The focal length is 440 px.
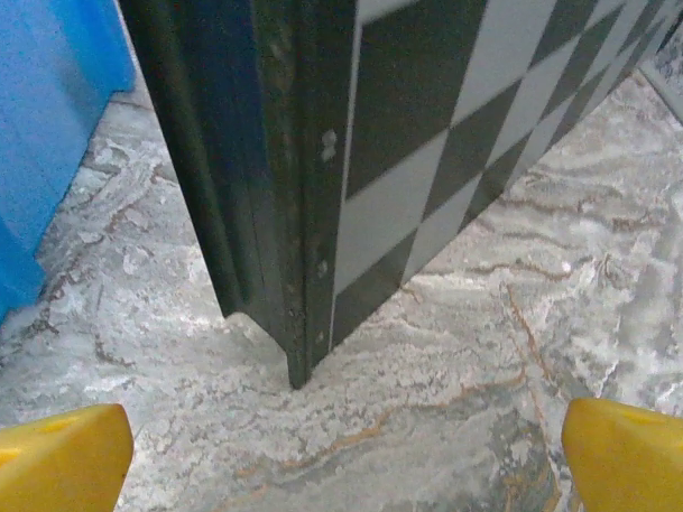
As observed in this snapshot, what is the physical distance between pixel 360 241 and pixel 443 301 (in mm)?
75

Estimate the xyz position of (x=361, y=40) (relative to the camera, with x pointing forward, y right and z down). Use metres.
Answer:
(0.066, 0.003, -0.033)

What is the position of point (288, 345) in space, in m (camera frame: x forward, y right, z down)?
(0.127, -0.015, 0.026)

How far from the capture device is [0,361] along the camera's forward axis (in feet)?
0.50

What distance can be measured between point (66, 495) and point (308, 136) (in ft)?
0.24

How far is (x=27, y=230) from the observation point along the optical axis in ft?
0.57

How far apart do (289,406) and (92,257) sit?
0.342 feet

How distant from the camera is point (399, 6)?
68 mm

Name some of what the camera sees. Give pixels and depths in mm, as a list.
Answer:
- checkered panel (454, 157): 131 mm

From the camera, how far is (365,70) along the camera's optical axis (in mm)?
71

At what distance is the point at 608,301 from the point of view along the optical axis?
0.600 ft

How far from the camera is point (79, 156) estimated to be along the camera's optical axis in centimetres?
20.9

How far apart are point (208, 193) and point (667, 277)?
19.9 cm

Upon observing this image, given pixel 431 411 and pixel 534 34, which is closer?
pixel 534 34

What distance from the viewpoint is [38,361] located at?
6.05 inches

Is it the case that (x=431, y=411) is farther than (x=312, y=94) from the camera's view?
Yes

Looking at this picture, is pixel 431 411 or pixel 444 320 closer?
pixel 431 411

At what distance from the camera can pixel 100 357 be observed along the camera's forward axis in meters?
0.16
